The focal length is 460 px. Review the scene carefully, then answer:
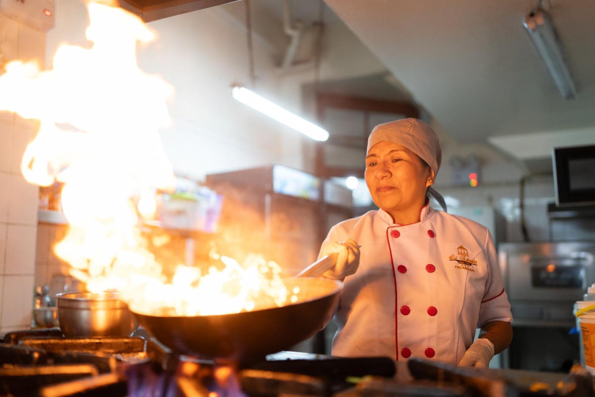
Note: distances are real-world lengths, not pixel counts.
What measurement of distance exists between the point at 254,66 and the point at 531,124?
3.45 metres

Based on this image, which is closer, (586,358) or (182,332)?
(182,332)

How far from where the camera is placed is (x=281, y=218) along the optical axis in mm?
4906

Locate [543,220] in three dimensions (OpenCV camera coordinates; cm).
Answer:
(278, 24, 524)

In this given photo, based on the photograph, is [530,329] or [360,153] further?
[360,153]

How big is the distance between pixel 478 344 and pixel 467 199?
4603 mm

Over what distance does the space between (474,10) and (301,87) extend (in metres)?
4.08

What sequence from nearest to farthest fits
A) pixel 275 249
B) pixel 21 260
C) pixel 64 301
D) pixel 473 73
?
pixel 64 301
pixel 21 260
pixel 473 73
pixel 275 249

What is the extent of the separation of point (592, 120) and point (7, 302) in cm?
442

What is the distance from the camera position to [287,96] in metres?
6.39

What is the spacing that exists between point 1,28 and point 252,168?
2.61 m

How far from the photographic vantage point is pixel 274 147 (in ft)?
20.7

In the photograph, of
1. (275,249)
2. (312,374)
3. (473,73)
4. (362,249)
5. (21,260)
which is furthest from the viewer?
(275,249)

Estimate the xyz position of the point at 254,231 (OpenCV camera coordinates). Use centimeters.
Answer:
(-44, 33, 475)

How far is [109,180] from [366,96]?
4.85m

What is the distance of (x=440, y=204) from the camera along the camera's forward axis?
1736mm

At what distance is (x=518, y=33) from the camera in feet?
8.29

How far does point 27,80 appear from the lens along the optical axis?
2.33 metres

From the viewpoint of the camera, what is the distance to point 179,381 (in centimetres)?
87

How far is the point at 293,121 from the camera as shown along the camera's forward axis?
4.07m

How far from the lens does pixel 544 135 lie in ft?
14.0

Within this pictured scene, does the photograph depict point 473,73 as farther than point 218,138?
No

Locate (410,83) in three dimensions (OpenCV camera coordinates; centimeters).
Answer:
(82, -83, 336)
